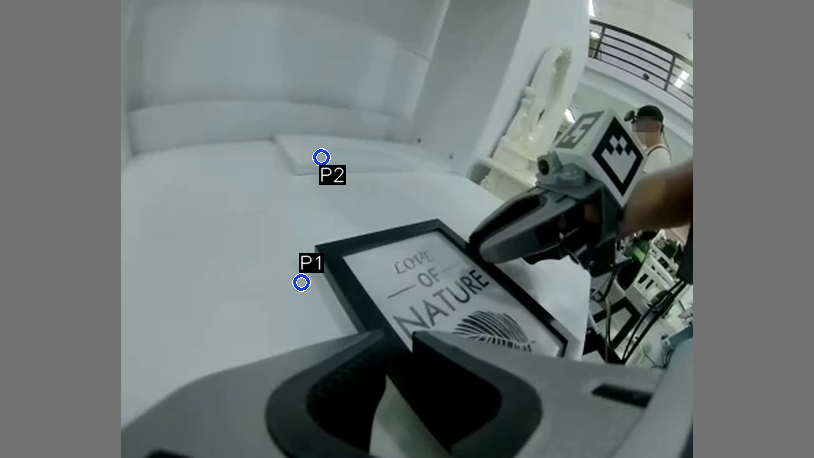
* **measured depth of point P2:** 12 in
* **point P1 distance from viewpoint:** 6 in
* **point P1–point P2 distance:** 10 in
